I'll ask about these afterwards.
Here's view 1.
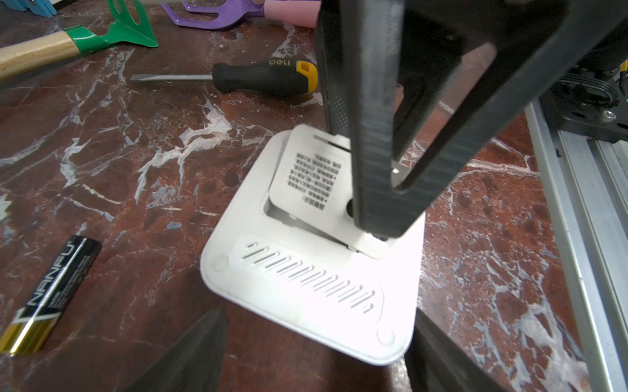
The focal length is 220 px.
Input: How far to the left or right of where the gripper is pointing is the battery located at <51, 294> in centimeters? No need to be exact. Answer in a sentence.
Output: Lining my fingers up with the battery located at <51, 294> takes a sideways move of 12 cm left.
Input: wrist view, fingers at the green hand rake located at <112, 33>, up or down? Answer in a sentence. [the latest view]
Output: Seen from the hand camera, aiming at the green hand rake located at <112, 33> calls for a shift up.
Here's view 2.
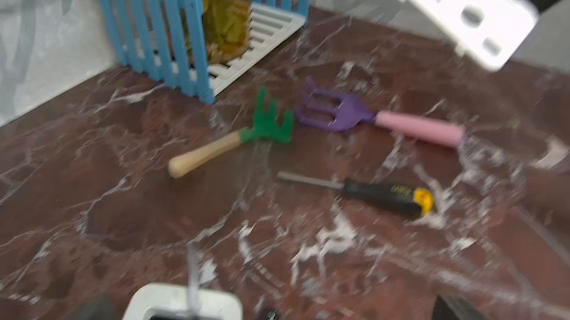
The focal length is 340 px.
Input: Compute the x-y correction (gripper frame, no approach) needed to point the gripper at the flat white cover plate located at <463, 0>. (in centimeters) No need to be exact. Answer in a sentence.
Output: Lining the jaws up with the flat white cover plate located at <463, 0> requires a translation of 8 cm right and 7 cm up.
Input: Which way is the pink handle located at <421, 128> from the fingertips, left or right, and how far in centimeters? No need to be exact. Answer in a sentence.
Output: The off-center distance of the pink handle located at <421, 128> from the gripper centerline is 19 cm right.
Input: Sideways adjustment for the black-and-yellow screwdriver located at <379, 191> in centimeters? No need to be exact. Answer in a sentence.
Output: In the left-right direction, the black-and-yellow screwdriver located at <379, 191> is displaced from the claw by 11 cm right.
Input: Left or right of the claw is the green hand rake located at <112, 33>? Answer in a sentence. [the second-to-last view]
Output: In the photo, the green hand rake located at <112, 33> is found to the left of the gripper.
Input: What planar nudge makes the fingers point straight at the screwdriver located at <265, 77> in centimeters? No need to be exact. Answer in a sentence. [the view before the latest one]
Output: The alignment correction needed for the screwdriver located at <265, 77> in the end effector's frame is 4 cm left and 9 cm up.
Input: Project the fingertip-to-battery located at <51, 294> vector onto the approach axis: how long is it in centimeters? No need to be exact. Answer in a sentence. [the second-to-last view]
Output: The approach-axis offset between the TCP and the battery located at <51, 294> is 1 cm.
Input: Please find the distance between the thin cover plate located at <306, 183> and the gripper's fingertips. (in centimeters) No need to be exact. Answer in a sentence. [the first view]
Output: The thin cover plate located at <306, 183> is located 6 cm from the end effector's fingertips.
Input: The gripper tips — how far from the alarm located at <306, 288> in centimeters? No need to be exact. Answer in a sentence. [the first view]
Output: The gap between the jaw tips and the alarm located at <306, 288> is about 2 cm.
